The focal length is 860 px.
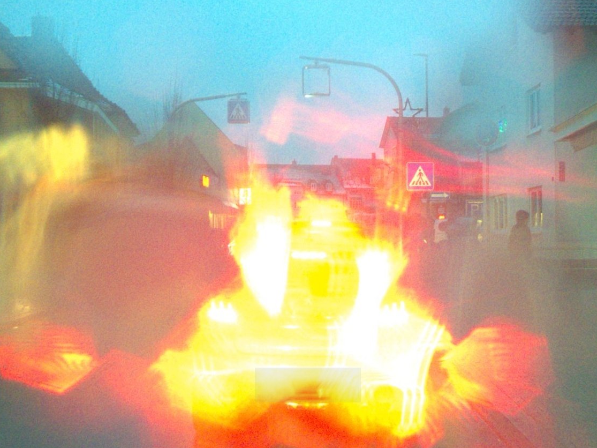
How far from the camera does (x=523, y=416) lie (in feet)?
22.4

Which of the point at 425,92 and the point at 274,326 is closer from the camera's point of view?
the point at 274,326

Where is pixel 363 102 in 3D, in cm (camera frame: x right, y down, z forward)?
(179, -318, 2376)

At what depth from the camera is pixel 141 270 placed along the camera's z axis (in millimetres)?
30692

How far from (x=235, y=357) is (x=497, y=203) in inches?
992

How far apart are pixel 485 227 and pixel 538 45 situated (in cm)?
815

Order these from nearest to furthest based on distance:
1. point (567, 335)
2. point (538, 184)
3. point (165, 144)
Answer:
point (567, 335)
point (538, 184)
point (165, 144)

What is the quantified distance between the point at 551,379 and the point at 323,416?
3.46 metres

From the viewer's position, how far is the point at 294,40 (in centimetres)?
584

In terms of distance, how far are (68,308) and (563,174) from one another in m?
13.3

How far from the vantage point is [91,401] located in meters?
7.64

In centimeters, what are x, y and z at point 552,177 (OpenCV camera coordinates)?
(690, -119, 2331)

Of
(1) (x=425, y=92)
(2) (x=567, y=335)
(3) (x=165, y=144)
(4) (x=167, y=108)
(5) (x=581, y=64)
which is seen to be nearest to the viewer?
(2) (x=567, y=335)

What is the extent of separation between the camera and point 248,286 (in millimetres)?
6113

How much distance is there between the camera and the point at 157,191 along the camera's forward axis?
30.7m

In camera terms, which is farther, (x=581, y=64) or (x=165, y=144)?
(x=165, y=144)

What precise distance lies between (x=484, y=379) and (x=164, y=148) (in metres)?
23.5

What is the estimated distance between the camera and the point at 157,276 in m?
30.8

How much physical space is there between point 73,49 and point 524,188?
13.6 metres

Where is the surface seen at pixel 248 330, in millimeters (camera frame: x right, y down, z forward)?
(-347, 698, 5972)

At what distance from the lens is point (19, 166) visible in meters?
36.5

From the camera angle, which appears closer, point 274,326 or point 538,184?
point 274,326

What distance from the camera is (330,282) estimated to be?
19.9ft
